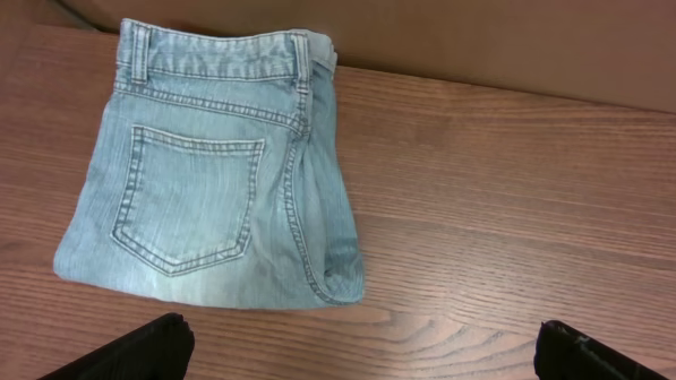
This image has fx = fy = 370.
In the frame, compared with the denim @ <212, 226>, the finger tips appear lower.
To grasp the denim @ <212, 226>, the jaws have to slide left.
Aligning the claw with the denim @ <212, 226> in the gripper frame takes 137 mm left and 92 mm down.
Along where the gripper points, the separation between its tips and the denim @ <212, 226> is 219 mm.
